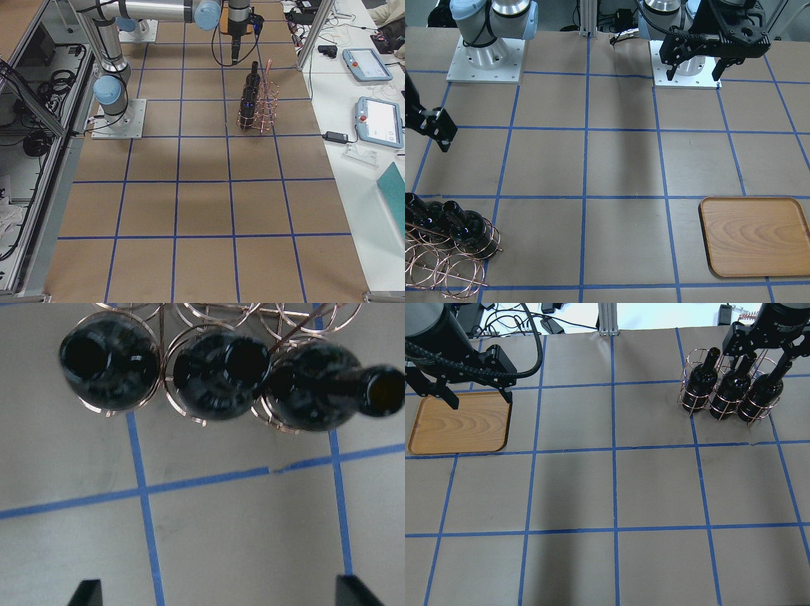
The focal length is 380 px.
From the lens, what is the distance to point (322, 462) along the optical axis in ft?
1.55

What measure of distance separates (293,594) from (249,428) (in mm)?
215

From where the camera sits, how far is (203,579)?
47.4 cm

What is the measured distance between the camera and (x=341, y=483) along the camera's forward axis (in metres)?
0.48

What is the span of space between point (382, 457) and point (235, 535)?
0.672 feet

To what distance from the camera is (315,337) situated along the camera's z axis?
1.482ft

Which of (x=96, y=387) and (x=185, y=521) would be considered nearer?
(x=96, y=387)

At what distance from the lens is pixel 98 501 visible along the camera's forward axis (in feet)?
1.48

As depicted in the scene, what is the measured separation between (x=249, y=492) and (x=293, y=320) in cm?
21.2

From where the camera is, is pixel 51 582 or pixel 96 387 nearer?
pixel 96 387

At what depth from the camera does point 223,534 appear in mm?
470

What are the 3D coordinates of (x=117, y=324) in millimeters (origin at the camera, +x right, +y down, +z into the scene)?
(-61, -94, 272)

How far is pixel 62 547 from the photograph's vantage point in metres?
0.45

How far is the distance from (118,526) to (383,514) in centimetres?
32.8

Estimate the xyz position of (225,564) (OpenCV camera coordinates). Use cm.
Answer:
(2.8, 13.5, 47.4)

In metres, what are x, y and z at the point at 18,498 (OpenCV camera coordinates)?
(-0.215, 0.051, 0.441)

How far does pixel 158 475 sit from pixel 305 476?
0.588 ft

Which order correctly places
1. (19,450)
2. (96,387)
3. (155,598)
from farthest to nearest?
1. (155,598)
2. (19,450)
3. (96,387)

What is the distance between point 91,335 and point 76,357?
1.3 cm

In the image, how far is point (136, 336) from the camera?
10.80 inches

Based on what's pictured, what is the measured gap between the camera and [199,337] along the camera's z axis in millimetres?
295

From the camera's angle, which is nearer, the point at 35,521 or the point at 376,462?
the point at 35,521

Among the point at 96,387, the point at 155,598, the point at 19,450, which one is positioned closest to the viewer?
the point at 96,387
